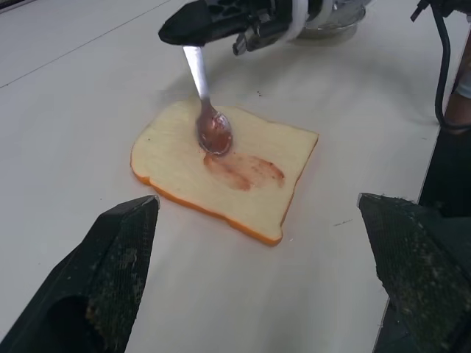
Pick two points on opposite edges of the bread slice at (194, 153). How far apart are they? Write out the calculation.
Real span ≈ 13.2 cm
Edges: (141, 134), (293, 189)
Span in the image = sqrt((293 - 141)^2 + (189 - 134)^2) = 162 px
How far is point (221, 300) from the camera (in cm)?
17.2
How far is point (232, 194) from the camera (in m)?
0.209
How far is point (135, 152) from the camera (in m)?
0.232
